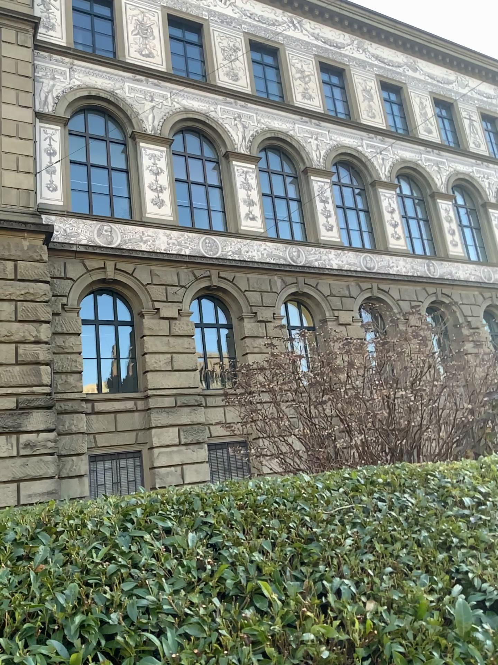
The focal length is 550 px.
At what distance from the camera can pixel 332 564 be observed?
165cm

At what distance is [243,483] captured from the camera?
227 centimetres

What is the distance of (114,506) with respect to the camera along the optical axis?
73.6 inches

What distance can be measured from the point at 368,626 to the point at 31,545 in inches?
36.5

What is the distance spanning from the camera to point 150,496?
2080 mm

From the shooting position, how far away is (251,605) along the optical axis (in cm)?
142

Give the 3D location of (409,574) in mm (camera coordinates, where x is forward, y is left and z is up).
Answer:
(1606, -472, -724)

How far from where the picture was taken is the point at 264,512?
1925mm

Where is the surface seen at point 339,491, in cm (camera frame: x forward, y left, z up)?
(218, -36, -65)

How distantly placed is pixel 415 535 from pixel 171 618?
35.7 inches

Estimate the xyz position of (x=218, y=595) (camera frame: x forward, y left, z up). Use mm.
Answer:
(1435, 78, -701)

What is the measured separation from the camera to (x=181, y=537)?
168 cm

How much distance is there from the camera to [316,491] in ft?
7.13

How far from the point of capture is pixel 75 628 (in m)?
1.26
